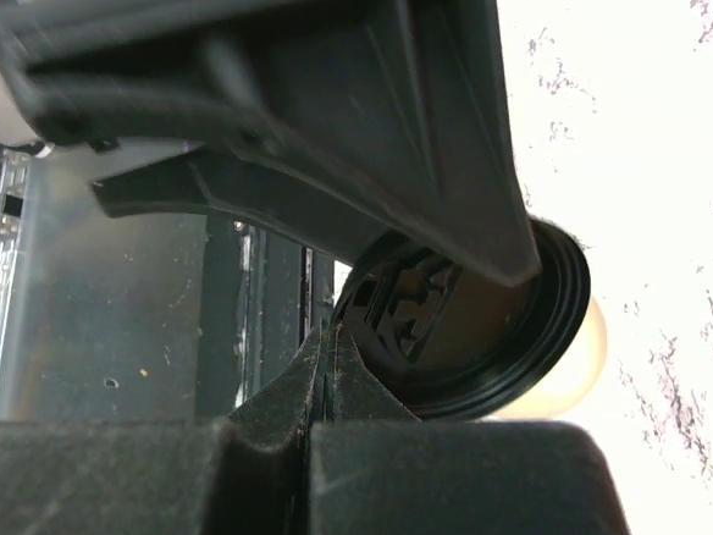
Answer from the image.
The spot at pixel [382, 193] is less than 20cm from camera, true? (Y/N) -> Y
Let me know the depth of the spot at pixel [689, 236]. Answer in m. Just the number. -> 0.315
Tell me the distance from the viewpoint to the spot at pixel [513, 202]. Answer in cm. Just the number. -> 12.2
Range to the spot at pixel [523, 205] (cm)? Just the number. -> 12.4
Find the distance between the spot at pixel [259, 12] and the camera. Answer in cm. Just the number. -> 8.8
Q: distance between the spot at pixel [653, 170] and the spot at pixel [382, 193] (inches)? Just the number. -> 12.0
